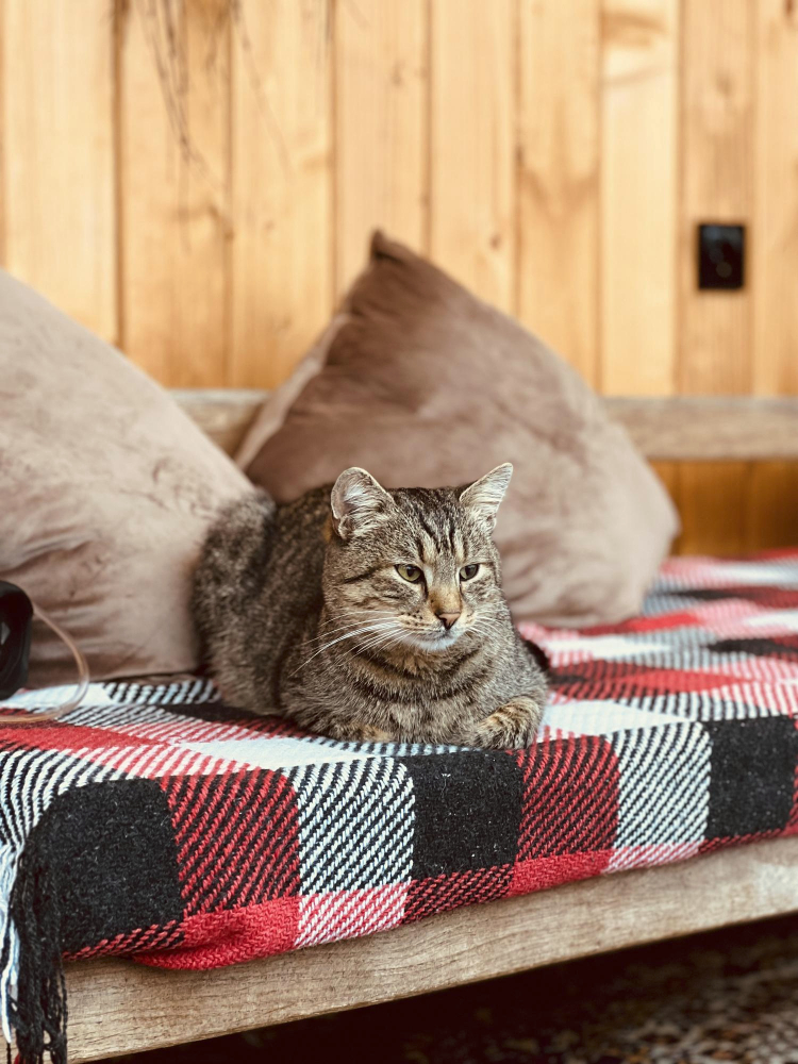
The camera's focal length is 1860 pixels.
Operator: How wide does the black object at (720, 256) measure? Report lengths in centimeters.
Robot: It's about 6 cm across.
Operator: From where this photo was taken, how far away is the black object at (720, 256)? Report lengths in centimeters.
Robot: 248 cm.
